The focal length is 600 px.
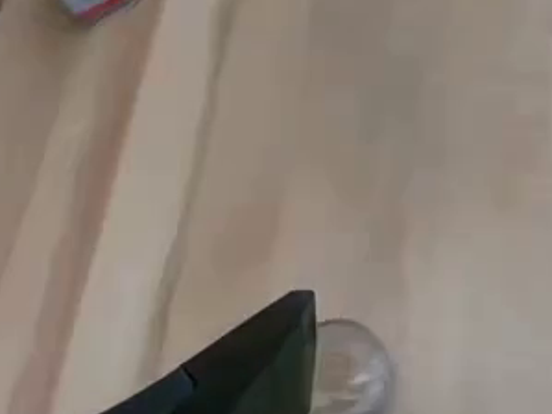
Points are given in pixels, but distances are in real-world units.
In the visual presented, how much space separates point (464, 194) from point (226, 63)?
0.527 ft

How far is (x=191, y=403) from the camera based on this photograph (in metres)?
0.067

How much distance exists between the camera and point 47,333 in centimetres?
31.7

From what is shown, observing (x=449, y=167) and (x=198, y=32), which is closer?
(x=449, y=167)

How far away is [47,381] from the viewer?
0.306 m

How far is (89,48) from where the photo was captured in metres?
0.391

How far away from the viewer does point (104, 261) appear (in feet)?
1.068

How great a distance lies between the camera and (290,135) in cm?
32.9

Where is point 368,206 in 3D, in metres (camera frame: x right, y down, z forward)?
(0.047, -0.001, 0.300)

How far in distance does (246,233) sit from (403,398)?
0.113 metres

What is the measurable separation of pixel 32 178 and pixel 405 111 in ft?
0.684

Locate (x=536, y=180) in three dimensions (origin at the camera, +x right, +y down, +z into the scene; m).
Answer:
(0.130, -0.014, 0.282)

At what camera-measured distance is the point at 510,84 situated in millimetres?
308

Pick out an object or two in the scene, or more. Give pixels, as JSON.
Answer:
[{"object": "jar", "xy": [348, 374]}]

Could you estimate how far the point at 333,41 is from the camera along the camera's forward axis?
0.349m

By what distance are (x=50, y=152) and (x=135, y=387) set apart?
0.482 feet

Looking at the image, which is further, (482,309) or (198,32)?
(198,32)

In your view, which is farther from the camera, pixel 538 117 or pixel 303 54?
pixel 303 54
